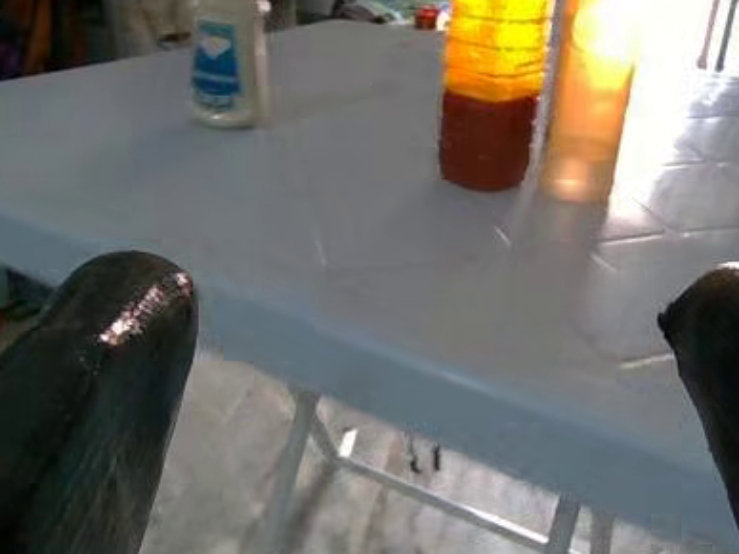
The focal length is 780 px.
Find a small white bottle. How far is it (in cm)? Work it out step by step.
Position in the image: (230, 92)
Endpoints: (193, 30), (264, 30)
Apparent size = 264 - 193 = 71 px
Actual size: about 5.4 cm
Distance = focal length * actual size / apparent size = 780 * 5.4 / 71 = 59.3 cm
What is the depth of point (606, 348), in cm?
34.0
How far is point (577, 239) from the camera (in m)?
0.449
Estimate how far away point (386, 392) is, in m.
0.330
